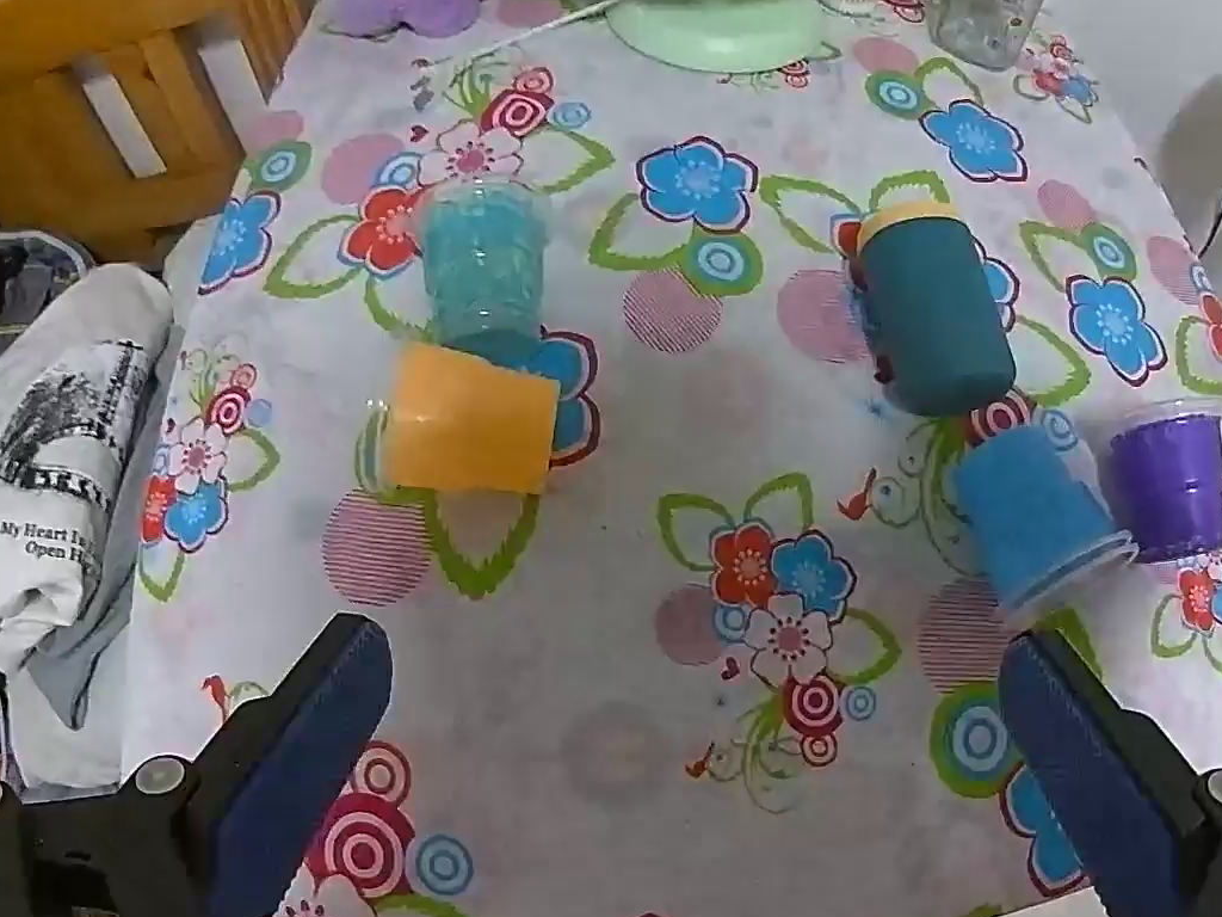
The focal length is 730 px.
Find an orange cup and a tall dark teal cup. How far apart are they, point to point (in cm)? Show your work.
Orange cup: pixel (467, 425), depth ≈ 30.0 cm
Tall dark teal cup: pixel (931, 302), depth ≈ 36.0 cm
Offset in the image plane ≈ 22.7 cm
Depth offset = 36.0 - 30.0 = 6.0 cm
Straight-line distance = √(offset in the image plane² + depth offset²) = √(22.7² + 6.0²) = 23.5 cm
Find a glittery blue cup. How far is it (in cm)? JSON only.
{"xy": [480, 232], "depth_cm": 33.9}
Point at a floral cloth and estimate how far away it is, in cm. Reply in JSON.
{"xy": [698, 679], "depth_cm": 31.3}
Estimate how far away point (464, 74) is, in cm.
48.7
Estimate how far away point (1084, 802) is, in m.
0.079
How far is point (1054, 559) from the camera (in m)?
0.282
